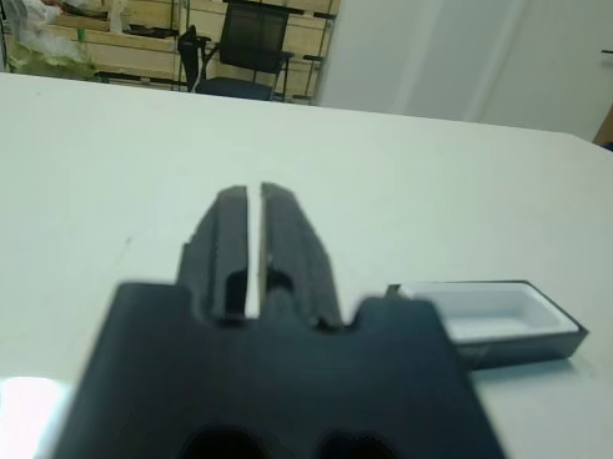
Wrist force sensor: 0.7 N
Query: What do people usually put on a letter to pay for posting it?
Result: a postage stamp
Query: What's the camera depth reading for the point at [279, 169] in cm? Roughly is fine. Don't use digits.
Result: forty-two centimetres
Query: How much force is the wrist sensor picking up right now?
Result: The wrist sensor is reading 0.7 N.
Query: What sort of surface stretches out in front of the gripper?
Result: a plain white tabletop
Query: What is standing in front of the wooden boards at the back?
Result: a black office chair
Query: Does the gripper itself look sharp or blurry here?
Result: blurry and out of focus
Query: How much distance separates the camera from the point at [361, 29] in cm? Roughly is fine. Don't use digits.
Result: two hundred sixty-one centimetres
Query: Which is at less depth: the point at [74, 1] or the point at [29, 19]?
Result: the point at [29, 19]
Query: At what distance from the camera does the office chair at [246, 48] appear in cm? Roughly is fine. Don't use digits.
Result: two hundred thirty-one centimetres
